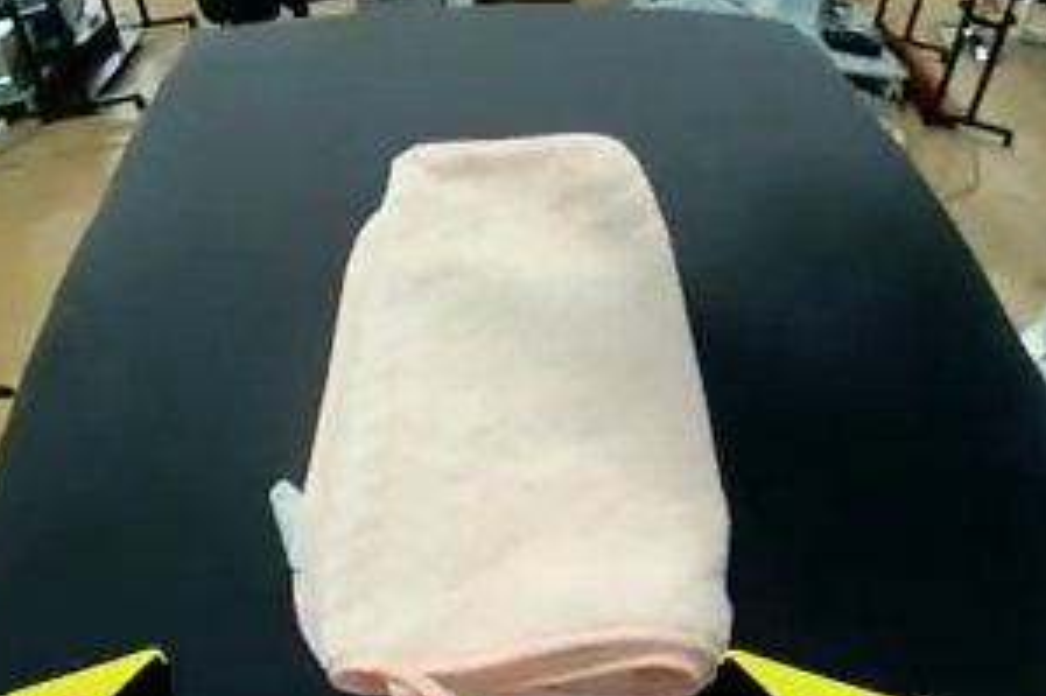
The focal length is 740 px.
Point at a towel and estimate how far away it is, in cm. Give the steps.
Location: (512, 407)
Opposite edges: (309, 464), (706, 397)
Size in the image = sqrt((706 - 309)^2 + (464 - 397)^2) = 403 px
Physical size ≈ 19.4 cm
Distance = focal length * physical size / size in the image = 740 * 19.4 / 403 = 35.6 cm
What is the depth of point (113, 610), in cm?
32.6
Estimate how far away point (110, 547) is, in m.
0.346
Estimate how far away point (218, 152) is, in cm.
55.1
